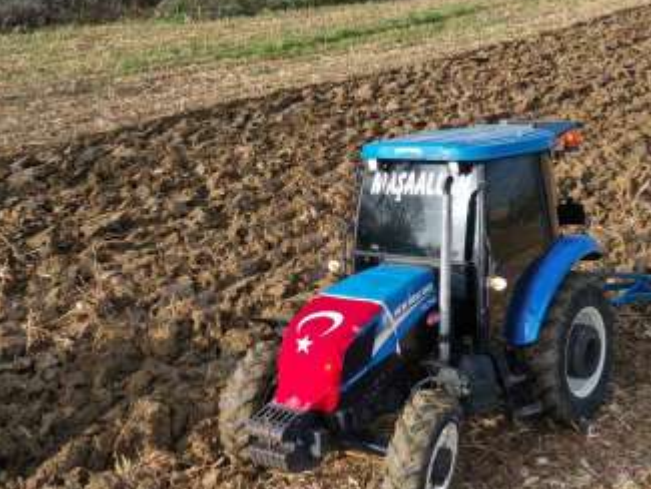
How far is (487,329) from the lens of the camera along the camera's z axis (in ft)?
15.9

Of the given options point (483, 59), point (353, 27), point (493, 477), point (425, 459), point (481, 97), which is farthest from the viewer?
point (353, 27)

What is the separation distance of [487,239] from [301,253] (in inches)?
129

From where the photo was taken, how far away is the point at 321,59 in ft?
59.7

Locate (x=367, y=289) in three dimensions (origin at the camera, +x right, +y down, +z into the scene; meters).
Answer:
(0.21, 0.22, 4.54)

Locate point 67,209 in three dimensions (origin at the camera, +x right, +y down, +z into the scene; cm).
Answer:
(-251, -34, 917)

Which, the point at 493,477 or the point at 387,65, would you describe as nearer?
the point at 493,477

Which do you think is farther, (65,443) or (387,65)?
(387,65)

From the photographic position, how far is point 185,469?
4973 mm

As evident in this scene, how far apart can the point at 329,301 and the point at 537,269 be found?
4.46ft

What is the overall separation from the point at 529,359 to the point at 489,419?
65 centimetres

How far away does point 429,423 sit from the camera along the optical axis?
163 inches

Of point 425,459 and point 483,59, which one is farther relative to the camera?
point 483,59

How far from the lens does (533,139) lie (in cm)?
511

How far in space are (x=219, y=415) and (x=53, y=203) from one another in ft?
16.1

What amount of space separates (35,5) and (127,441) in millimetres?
21296

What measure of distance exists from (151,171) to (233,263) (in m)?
3.12

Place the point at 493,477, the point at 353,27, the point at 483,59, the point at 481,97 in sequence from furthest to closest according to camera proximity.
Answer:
the point at 353,27 → the point at 483,59 → the point at 481,97 → the point at 493,477

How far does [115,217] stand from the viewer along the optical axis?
8.75 metres

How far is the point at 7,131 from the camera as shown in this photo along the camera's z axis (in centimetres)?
1254

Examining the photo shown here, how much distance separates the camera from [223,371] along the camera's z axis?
5839 millimetres

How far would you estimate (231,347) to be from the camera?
6202 millimetres

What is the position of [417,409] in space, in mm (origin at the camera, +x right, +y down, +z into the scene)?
(416, 744, 4203)
